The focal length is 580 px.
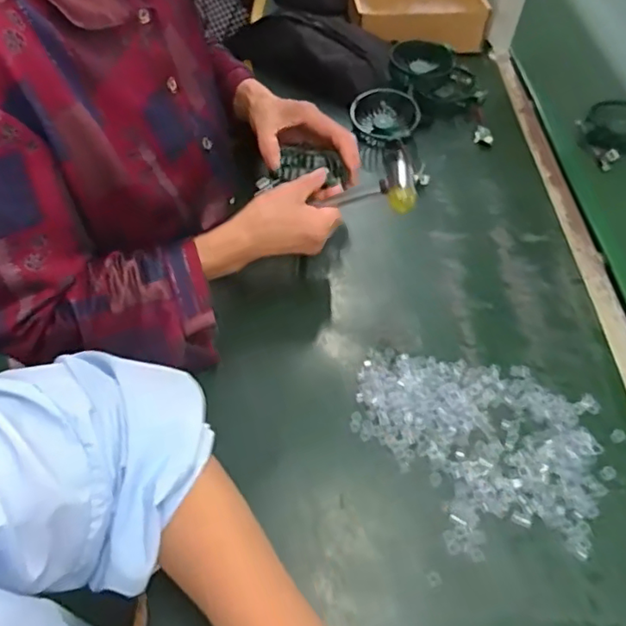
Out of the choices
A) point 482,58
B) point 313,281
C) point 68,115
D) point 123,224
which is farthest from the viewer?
point 482,58

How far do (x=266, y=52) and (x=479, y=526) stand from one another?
2.547ft

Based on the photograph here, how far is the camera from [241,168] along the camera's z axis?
0.811 m

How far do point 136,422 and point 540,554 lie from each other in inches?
12.42

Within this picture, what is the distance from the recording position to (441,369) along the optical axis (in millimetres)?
553

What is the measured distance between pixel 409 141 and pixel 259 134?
224 mm

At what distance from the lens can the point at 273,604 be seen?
36.0 cm

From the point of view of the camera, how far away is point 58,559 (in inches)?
11.72

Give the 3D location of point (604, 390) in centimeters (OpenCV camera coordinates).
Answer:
(25.7, 6.7, 55.0)

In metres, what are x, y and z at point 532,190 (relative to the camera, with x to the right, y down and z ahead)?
(0.266, -0.152, 0.727)

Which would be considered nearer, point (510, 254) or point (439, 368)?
point (439, 368)

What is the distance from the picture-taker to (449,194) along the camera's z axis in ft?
2.355

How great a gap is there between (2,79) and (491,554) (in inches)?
19.71

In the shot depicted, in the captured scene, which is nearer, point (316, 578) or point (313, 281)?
point (316, 578)

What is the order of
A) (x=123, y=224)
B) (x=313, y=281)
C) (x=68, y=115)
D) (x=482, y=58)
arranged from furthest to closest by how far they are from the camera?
1. (x=482, y=58)
2. (x=313, y=281)
3. (x=123, y=224)
4. (x=68, y=115)

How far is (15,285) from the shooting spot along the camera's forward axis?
45.3cm

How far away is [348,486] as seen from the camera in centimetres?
49.2

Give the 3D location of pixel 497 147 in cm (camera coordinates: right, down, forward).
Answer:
(24.3, -22.2, 78.1)

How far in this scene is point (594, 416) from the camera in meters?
0.534

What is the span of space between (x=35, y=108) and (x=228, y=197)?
0.277m

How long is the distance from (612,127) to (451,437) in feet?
1.780

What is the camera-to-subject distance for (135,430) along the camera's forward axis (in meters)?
0.349

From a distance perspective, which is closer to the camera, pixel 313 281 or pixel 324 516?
pixel 324 516
